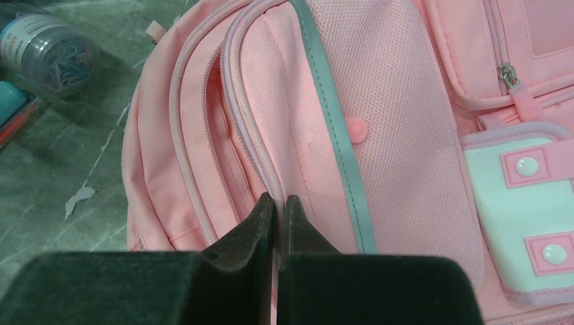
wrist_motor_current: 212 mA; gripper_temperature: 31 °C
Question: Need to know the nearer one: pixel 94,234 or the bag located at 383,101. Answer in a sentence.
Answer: Between pixel 94,234 and the bag located at 383,101, the one closer to the camera is the bag located at 383,101.

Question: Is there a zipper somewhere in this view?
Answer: Yes, there is.

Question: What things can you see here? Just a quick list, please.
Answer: Pink bag, black gripper, clear container, blue object at the left edge

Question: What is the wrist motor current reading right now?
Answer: 212 mA

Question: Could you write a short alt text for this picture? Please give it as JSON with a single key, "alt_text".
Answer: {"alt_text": "A robot gripper reaching toward a pink fabric bag on a dark green surface, with a clear container at the upper left."}

